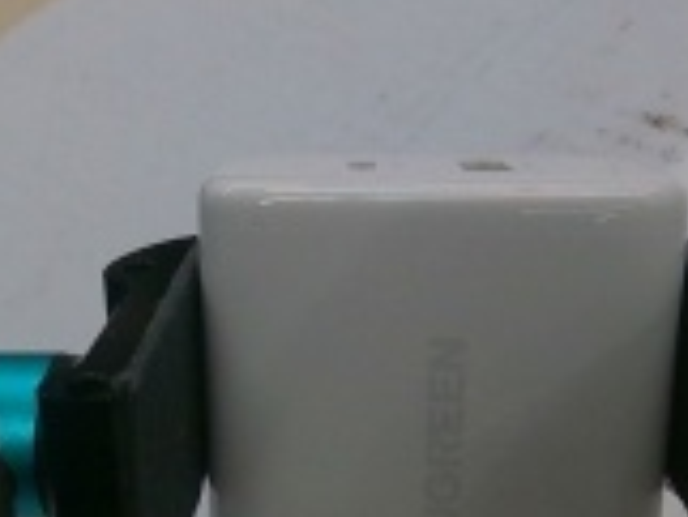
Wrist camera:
Of the two, point (570, 361) and point (177, 224), the farther is point (177, 224).
The z-distance from the camera to point (613, 143) is 264 millimetres.
Looking through the camera, point (655, 373) is about 80 millimetres away.
The actual distance between point (655, 373) and point (514, 232) is close to 18 millimetres.
